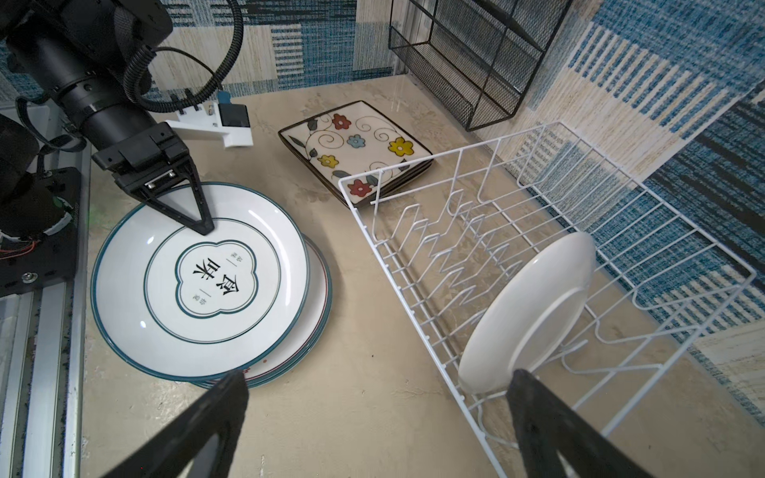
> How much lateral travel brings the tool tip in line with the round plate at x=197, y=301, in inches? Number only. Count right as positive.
-8.1
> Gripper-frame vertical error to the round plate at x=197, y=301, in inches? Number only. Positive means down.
4.3
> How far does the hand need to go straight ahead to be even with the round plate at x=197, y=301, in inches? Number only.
7.0
